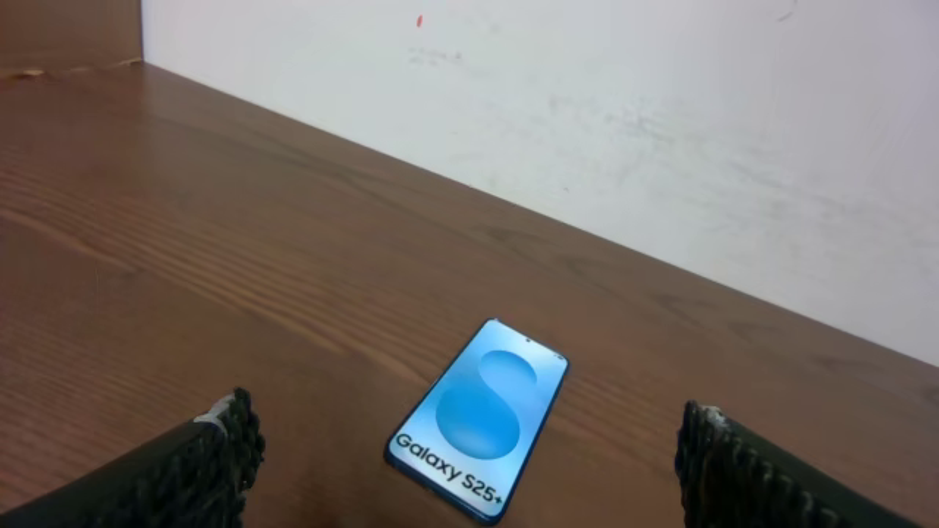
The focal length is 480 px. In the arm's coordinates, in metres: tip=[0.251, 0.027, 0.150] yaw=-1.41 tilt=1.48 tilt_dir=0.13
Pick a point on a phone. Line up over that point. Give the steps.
Phone: pixel (461, 445)
Going straight down, the gripper lands: below the picture
Offset right in the picture ≈ 0.042 m
Offset up in the picture ≈ 0.119 m
Picture right, in the arm's axes = (cos(yaw), sin(yaw)) = (cos(-1.41), sin(-1.41)) = (0.160, -0.987)
Picture up, in the arm's axes = (-sin(yaw), cos(yaw)) = (0.987, 0.160)
Move = offset right · picture right + offset up · picture up = 0.042 · (0.160, -0.987) + 0.119 · (0.987, 0.160) = (0.124, -0.022) m
Goal = tip + move = (0.251, 0.027) + (0.124, -0.022) = (0.375, 0.005) m
Distance to move = √(0.124² + (-0.022)²) = 0.126 m
Lined up before moving (within 0.02 m)? 0.126 ≥ 0.02, so no
